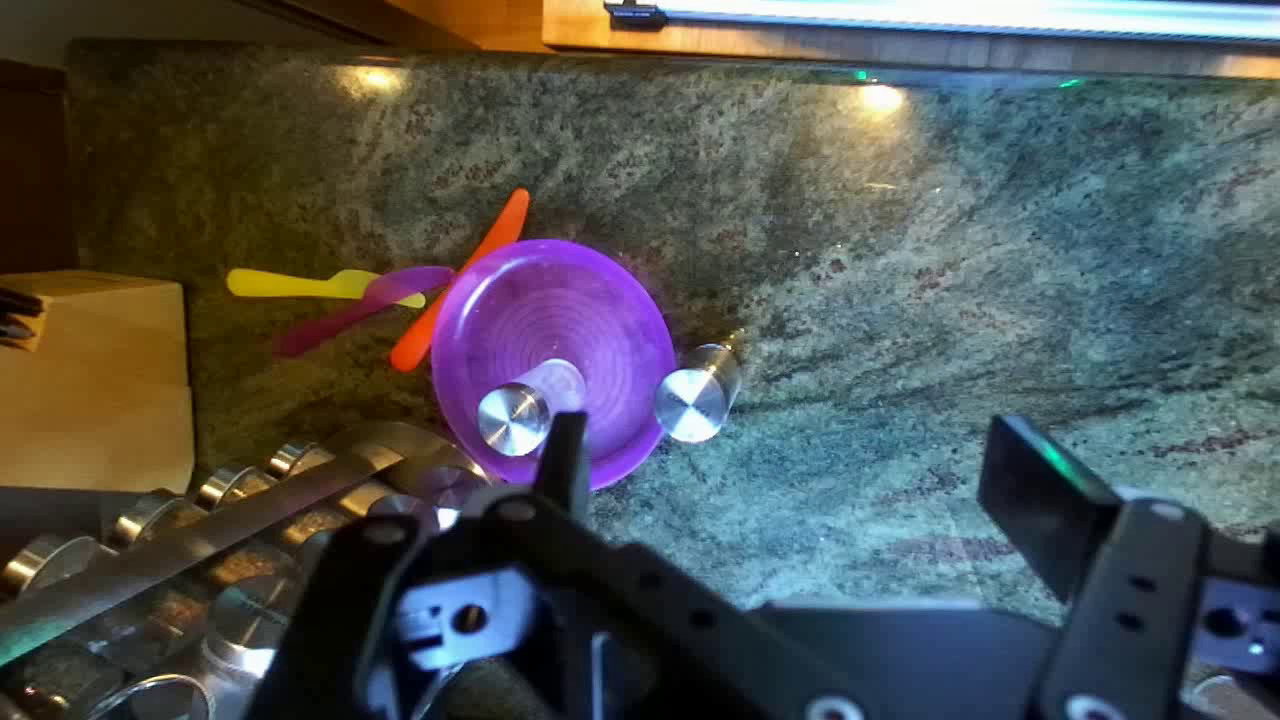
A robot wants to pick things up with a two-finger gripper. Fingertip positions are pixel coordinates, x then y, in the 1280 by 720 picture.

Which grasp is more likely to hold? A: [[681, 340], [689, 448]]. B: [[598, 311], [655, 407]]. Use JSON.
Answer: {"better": "A", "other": "finger_hits_object"}

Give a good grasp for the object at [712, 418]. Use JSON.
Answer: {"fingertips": [[655, 363], [740, 426]]}

